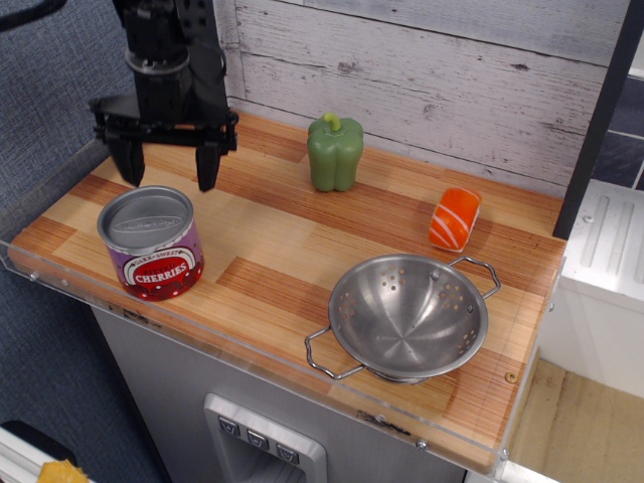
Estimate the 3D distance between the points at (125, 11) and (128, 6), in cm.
0.4
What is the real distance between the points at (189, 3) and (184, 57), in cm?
3.5
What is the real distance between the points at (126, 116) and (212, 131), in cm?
5.9
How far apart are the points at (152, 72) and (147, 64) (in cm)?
0.8
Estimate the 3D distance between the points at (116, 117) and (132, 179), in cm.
5.0
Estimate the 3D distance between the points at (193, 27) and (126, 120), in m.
0.10
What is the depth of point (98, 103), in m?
0.43
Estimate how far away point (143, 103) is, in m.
0.41
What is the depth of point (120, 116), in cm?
42.2
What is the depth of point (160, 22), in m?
0.36
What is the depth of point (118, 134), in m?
0.43
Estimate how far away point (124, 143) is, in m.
0.43
